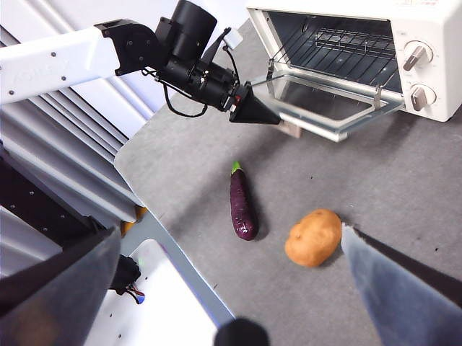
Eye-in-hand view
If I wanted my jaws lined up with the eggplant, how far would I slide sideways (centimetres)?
1.0 cm to the right.
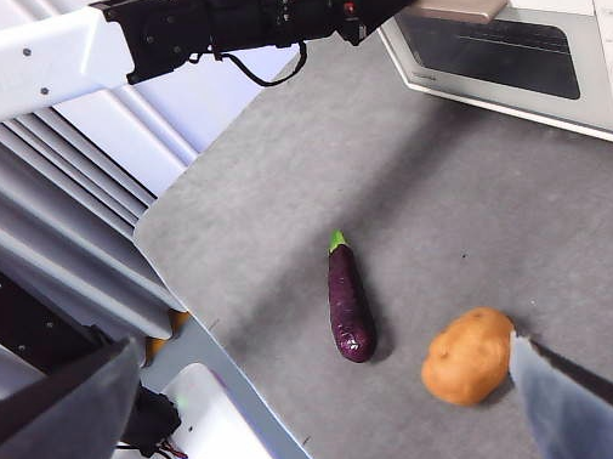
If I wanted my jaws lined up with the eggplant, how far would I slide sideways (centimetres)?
1.7 cm to the right.
